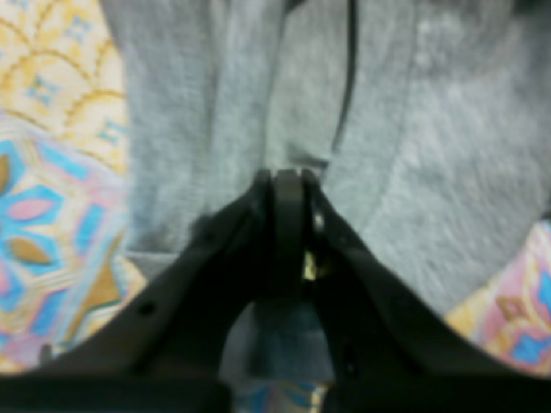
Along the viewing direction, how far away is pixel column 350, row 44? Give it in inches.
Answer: 4.8 in.
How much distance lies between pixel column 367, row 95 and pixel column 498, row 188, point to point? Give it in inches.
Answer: 2.8 in.
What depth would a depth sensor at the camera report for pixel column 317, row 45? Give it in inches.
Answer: 4.9 in.
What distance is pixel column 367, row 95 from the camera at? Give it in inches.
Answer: 4.9 in.
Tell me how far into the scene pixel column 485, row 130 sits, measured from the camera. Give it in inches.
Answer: 5.1 in.
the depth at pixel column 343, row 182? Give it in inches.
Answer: 5.0 in.
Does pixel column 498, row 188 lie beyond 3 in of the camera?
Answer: Yes.
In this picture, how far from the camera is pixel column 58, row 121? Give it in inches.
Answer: 5.2 in.
